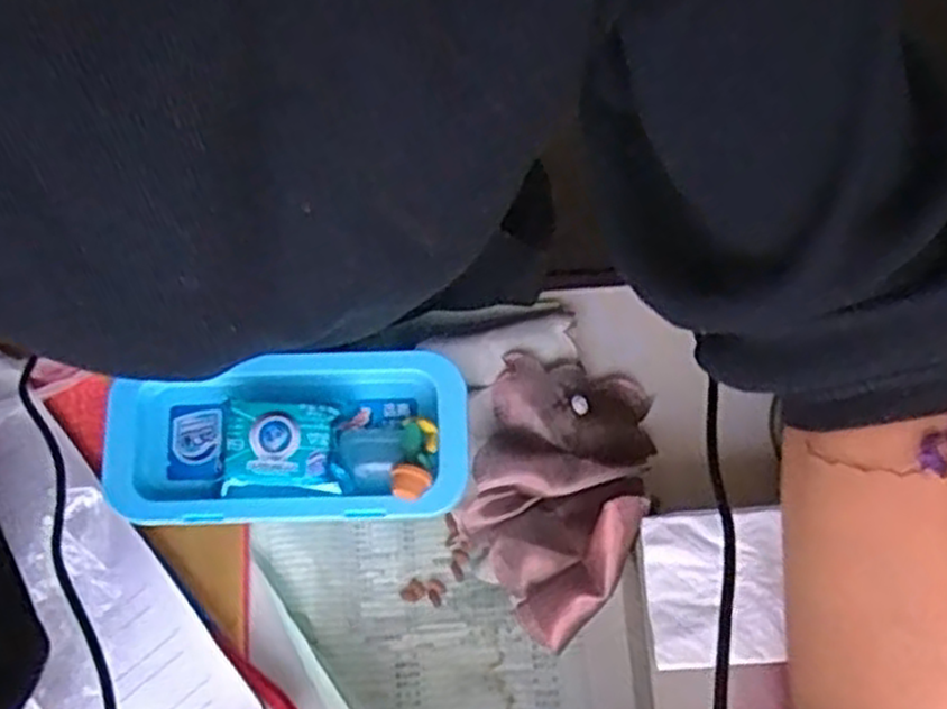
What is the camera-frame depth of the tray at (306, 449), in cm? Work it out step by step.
Edge pixels: (103, 447), (469, 438)
Physical size across the line of sight ≈ 18.6 cm
Apparent size = √((469 − 103)² + (447 − 438)²) = 366 px
Focal length ≈ 890 px
Depth = focal length × physical size / apparent size = 890 × 18.6 / 366 = 45.2 cm
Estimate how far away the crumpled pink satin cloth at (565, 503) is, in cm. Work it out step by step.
Edge pixels: (623, 373), (532, 638)
Physical size across the line of sight ≈ 16.5 cm
Apparent size = √((623 − 532)² + (638 − 373)²) = 280 px
Depth = focal length × physical size / apparent size = 890 × 16.5 / 280 = 52.4 cm
